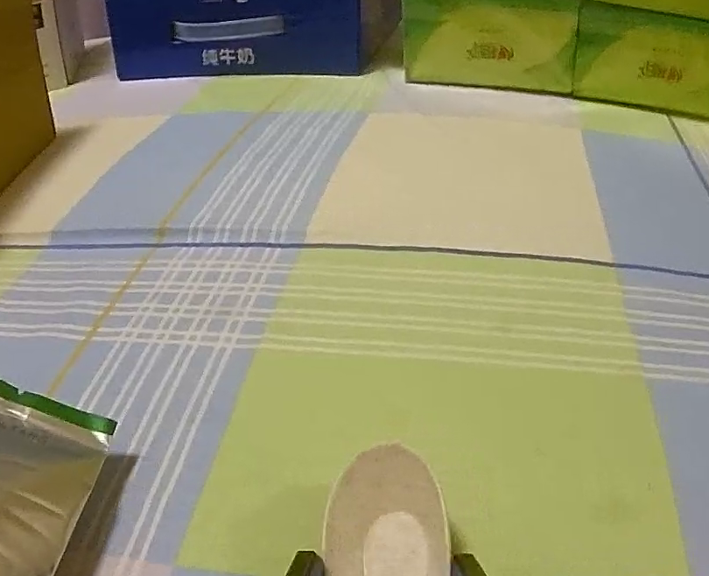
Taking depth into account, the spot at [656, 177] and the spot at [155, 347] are 300 millimeters apart.
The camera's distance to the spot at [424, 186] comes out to 350 millimeters.
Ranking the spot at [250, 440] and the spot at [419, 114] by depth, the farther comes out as the spot at [419, 114].
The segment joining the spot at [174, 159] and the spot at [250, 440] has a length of 244 millimeters.
